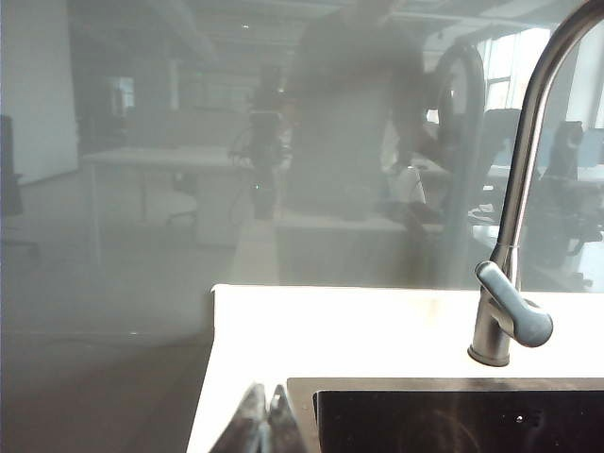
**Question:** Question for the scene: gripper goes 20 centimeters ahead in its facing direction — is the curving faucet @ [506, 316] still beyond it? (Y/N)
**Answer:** Y

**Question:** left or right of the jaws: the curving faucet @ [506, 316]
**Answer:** Right

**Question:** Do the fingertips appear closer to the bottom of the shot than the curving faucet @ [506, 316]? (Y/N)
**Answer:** Y

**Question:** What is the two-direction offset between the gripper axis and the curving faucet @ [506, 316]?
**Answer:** 21.0 centimeters right and 21.7 centimeters down

